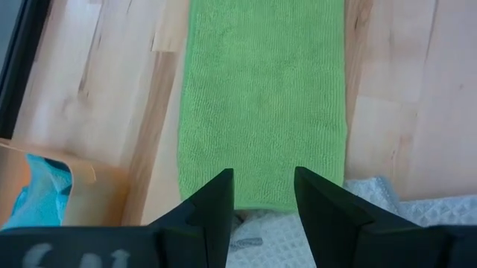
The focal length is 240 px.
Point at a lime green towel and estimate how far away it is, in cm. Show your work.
Position in the image: (262, 126)
Endpoints: (181, 105), (344, 105)
Span in the image = 344 - 181 = 163 px
Actual span ~ 15.1 cm
Depth = focal length * actual span / span in the image = 240 * 15.1 / 163 = 22.2 cm
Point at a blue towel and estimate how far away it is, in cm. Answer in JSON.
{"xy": [39, 209], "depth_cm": 25.2}
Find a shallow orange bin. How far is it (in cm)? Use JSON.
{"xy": [98, 193], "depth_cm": 21.1}
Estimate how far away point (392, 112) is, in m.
0.186
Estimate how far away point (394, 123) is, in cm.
18.5
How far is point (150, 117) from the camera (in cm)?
25.3
